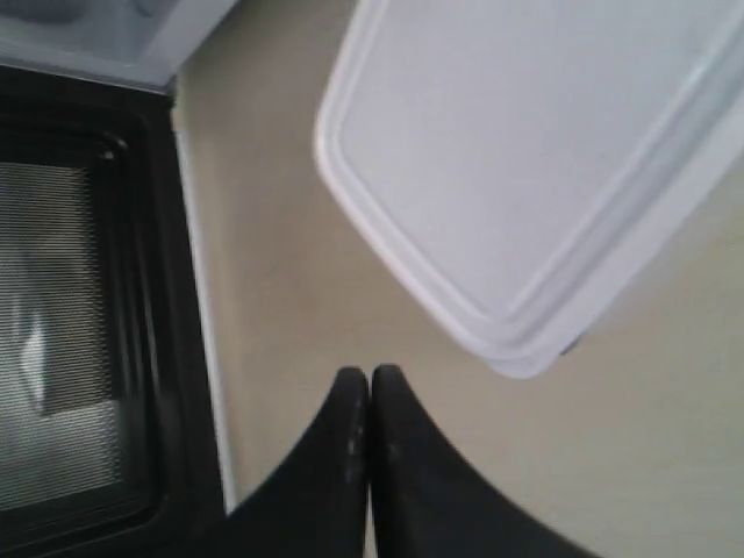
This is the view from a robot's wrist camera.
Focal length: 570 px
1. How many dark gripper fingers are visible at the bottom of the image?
Two fingers
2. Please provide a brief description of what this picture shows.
A whitish object with rounded corners lies on a beige surface, with a black-framed item bearing a finely patterned panel to its left.
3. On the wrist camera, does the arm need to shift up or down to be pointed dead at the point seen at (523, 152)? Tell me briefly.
Up, in the camera frame.
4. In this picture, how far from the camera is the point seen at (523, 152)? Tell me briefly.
Looks like 16.5 cm.
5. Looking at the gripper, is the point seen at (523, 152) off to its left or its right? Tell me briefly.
Right, no doubt.
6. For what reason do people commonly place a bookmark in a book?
People use a bookmark so that they can easily find the page at which they stopped reading.
